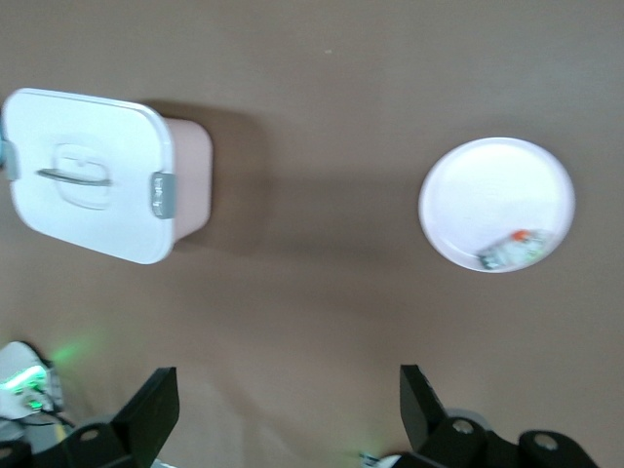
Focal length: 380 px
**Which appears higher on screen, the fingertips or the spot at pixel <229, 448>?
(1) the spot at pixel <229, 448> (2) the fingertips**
2

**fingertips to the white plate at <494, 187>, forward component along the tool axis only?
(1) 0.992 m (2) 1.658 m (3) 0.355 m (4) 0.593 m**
3

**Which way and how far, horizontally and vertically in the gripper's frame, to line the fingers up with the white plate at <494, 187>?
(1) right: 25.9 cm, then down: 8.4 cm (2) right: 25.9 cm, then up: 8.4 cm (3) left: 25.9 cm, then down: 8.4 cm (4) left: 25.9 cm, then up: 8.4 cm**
2

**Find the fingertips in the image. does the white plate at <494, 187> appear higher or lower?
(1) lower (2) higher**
2

